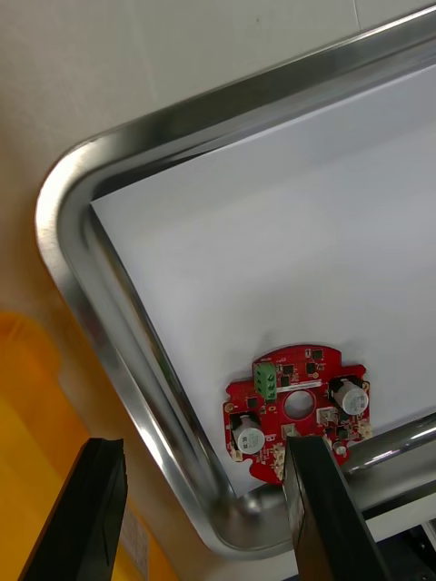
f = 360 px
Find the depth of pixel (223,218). About 17.7cm
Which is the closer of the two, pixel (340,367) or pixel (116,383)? Pixel (116,383)
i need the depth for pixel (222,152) About 16.6cm
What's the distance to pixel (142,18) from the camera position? About 14.8cm
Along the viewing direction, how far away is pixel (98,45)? About 14.9cm
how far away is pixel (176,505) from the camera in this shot About 23.5cm
